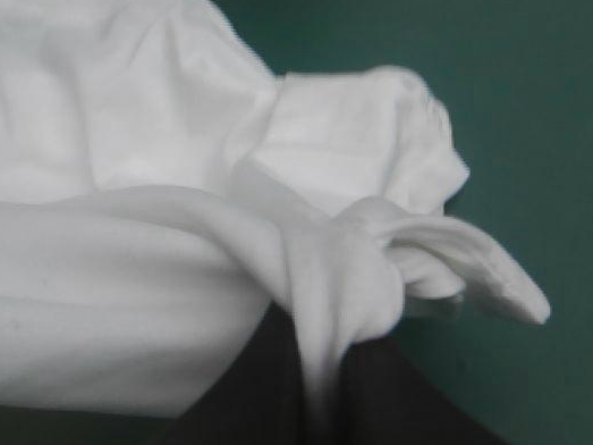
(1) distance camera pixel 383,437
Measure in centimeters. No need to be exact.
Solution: 7
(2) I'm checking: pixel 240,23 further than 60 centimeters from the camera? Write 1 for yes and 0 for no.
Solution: 0
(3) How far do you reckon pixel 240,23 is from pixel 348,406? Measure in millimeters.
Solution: 266
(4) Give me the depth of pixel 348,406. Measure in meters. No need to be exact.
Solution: 0.08
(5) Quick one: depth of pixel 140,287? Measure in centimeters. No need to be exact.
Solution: 16
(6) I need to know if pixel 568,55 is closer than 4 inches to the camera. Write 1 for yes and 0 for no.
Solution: 0
